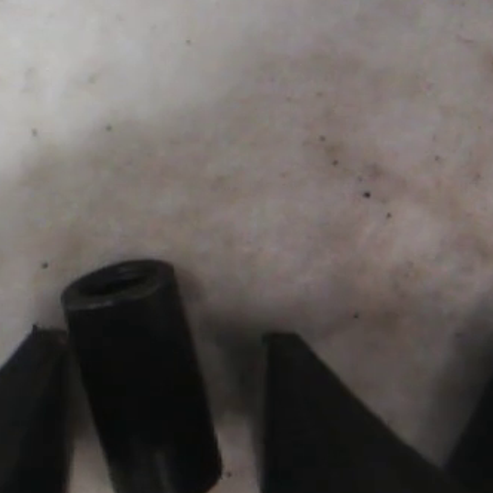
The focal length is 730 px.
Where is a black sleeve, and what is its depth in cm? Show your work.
Location: (138, 386)
Edges: (88, 401), (201, 371)
Apparent span = √((201 − 88)² + (401 − 371)²) = 117 px
Real span ≈ 1.7 cm
Depth = focal length × real span / apparent span = 730 × 1.7 / 117 = 10.6 cm
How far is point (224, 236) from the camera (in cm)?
11.7
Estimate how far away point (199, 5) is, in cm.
11.1
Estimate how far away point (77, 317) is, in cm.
10.5
